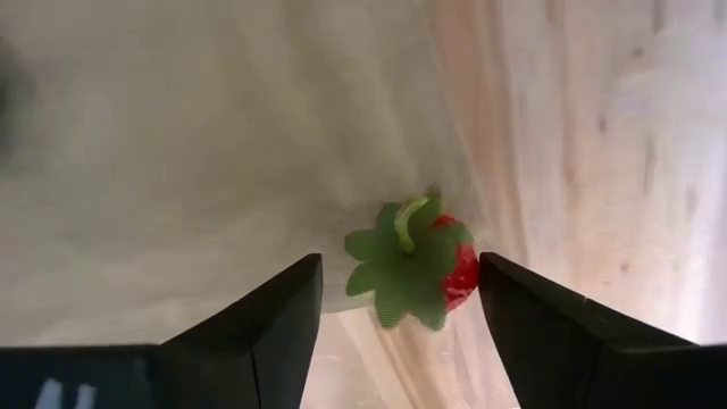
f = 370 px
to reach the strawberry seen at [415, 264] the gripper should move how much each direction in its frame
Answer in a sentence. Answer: In the tool frame, the strawberry seen at [415, 264] is offset from the fingertips by 0.3 cm right, 0.2 cm up and 0.1 cm back.
